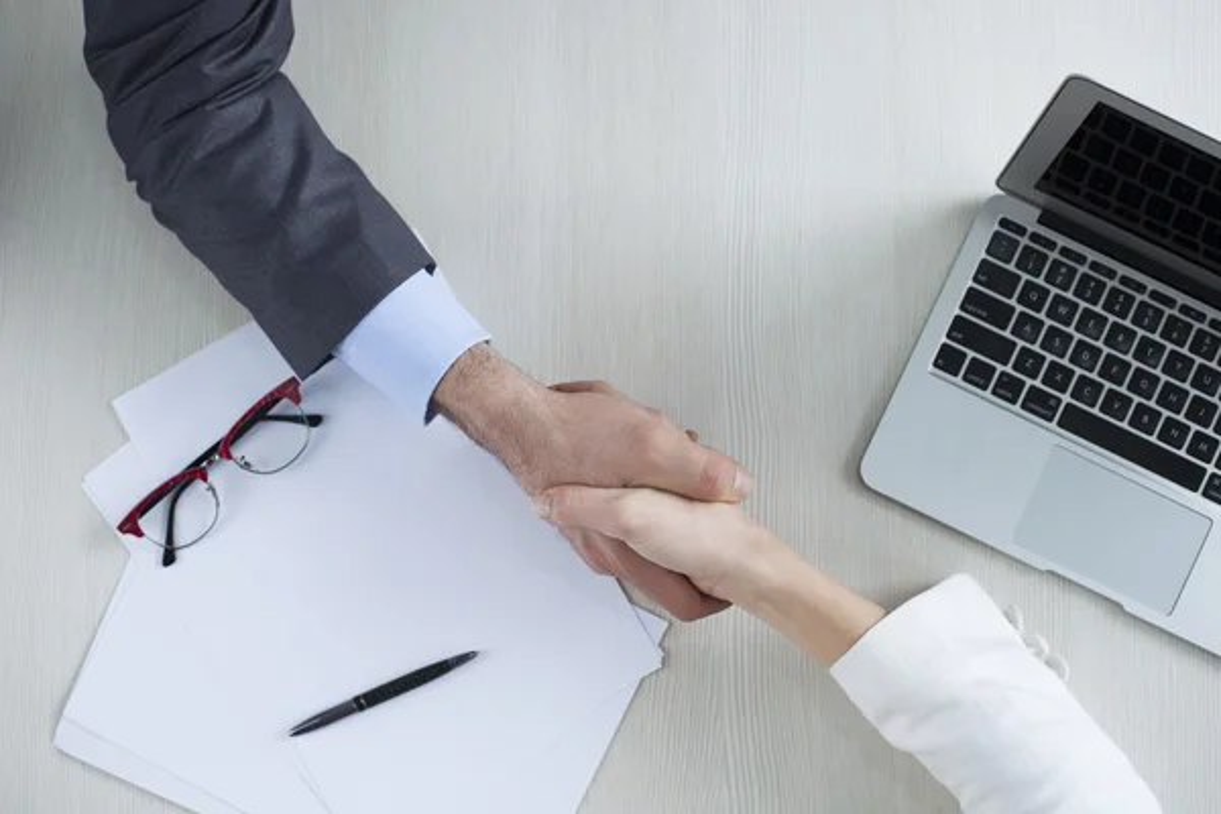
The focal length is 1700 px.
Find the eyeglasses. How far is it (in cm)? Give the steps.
Position in the image: (239, 446)
Endpoints: (143, 538), (300, 405)
Size in the image = √((300 − 143)² + (538 − 405)²) = 206 px
Real size ≈ 12.6 cm
Depth = focal length × real size ÷ size in the image = 1700 × 12.6 ÷ 206 = 104.0 cm
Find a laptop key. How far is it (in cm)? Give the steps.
Position in the image: (1132, 448)
Endpoints: (1061, 416), (1219, 489)
Size in the image = √((1219 − 1061)² + (489 − 416)²) = 174 px
Real size ≈ 10.5 cm
Depth = focal length × real size ÷ size in the image = 1700 × 10.5 ÷ 174 = 102.6 cm
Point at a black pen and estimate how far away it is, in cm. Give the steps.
Position in the image: (383, 692)
Endpoints: (289, 733), (477, 652)
Size in the image = √((477 − 289)² + (733 − 652)²) = 205 px
Real size ≈ 12.2 cm
Depth = focal length × real size ÷ size in the image = 1700 × 12.2 ÷ 205 = 101.2 cm
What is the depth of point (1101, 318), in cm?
102.8
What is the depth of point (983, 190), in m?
1.06
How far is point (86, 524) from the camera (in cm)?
104.5
